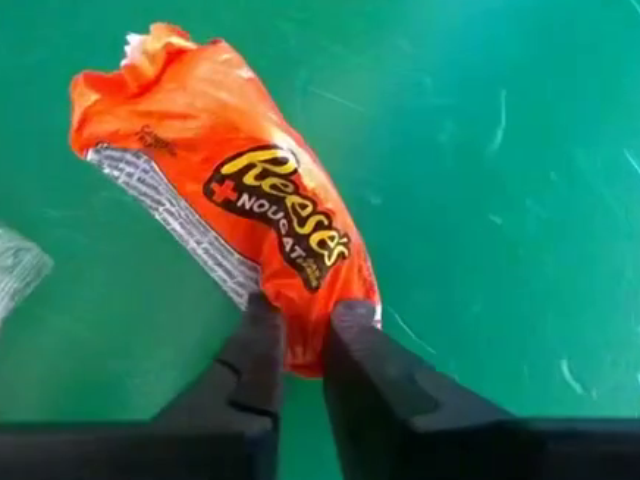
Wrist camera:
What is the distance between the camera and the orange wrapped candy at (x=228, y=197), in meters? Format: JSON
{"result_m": 0.10}
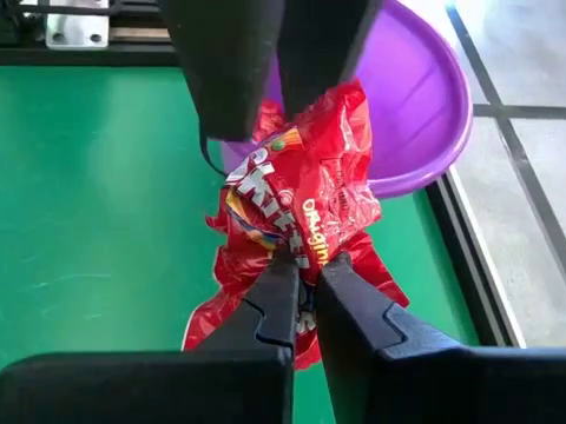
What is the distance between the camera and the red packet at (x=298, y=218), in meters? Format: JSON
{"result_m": 0.10}
